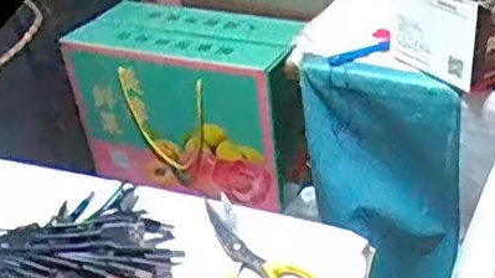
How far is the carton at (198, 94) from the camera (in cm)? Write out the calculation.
Endpoints: (75, 104), (301, 104)
Physical size: about 34.0 cm
Size in pixels = 301 - 75 = 226 px
Focal length: about 730 px
Depth = focal length * physical size / size in pixels = 730 * 34.0 / 226 = 109.8 cm
